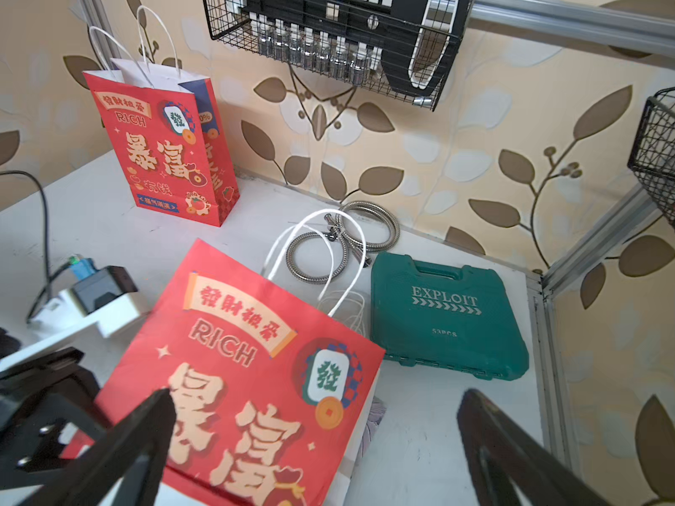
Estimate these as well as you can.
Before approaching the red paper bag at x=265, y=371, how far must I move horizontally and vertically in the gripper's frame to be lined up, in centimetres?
In the end effector's frame, pointing the fingers straight at the red paper bag at x=265, y=371 calls for a shift of 4.8 cm left and 12.2 cm down.
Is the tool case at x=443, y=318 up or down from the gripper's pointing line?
In the tool frame, pointing straight at the tool case at x=443, y=318 requires the gripper to move down.
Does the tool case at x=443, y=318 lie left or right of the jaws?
To center on the tool case at x=443, y=318, the arm must translate right.
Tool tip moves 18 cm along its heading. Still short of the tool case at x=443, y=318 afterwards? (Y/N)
Y
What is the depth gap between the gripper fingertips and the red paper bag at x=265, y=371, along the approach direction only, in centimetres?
The gripper's remaining advance to be level with the red paper bag at x=265, y=371 is 12.2 cm.
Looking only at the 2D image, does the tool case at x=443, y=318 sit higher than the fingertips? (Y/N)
Y.
